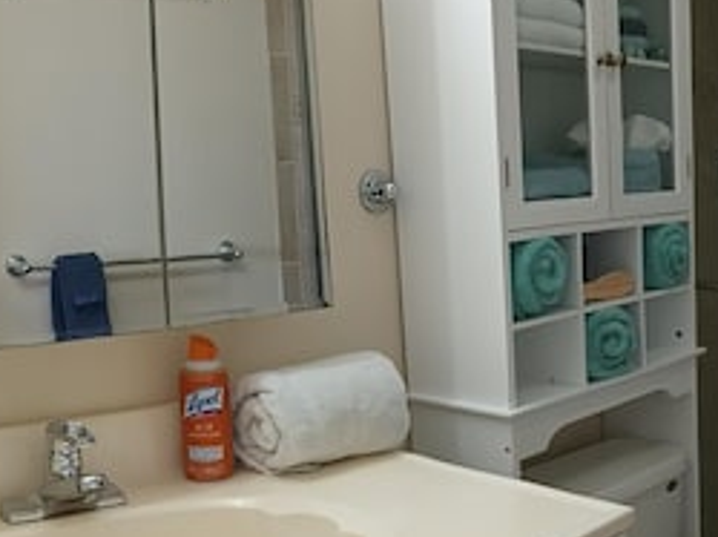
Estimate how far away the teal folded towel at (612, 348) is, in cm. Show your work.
Edge pixels: (613, 305), (612, 379)
True span ≈ 11.8 cm
Span in the image = √((613 − 612)² + (379 − 305)²) = 74 px
Focal length ≈ 1270 px
Distance from the camera = focal length × true span / span in the image = 1270 × 11.8 / 74 = 202.5 cm
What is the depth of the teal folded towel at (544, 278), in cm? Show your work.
Edge pixels: (541, 236), (541, 316)
True span ≈ 11.7 cm
Span in the image = 316 − 236 = 80 px
Distance from the camera = focal length × true span / span in the image = 1270 × 11.7 / 80 = 185.7 cm
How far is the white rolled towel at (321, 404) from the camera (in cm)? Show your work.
Edge pixels: (234, 433), (408, 396)
True span ≈ 23.5 cm
Span in the image = √((408 − 234)² + (433 − 396)²) = 178 px
Distance from the camera = focal length × true span / span in the image = 1270 × 23.5 / 178 = 167.7 cm
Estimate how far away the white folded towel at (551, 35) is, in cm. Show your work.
Edge pixels: (517, 31), (585, 41)
True span ≈ 10.0 cm
Span in the image = √((585 − 517)² + (41 − 31)²) = 69 px
Distance from the camera = focal length × true span / span in the image = 1270 × 10.0 / 69 = 184.1 cm
